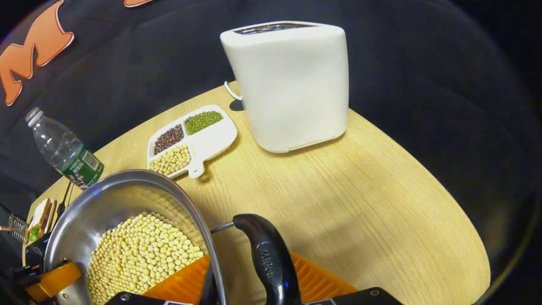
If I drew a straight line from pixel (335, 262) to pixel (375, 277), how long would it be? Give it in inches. 1.6 in
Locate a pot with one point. (110, 204)
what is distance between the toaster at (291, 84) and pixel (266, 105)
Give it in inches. 1.3 in
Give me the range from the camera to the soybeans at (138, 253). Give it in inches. 6.0 in
